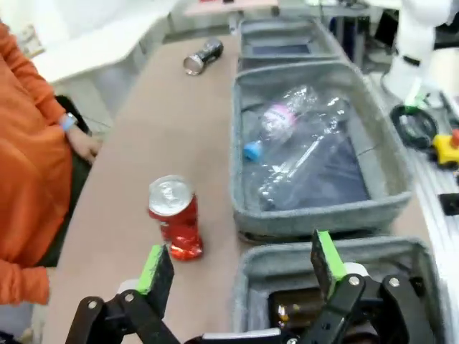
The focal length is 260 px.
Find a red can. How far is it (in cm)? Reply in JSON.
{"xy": [173, 206], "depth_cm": 25.6}
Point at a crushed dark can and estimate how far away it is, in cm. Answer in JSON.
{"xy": [195, 64], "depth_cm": 62.1}
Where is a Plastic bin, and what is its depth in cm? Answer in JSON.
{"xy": [376, 143], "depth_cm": 35.3}
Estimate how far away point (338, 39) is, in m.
1.832
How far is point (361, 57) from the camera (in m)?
1.534
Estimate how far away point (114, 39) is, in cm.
105.9
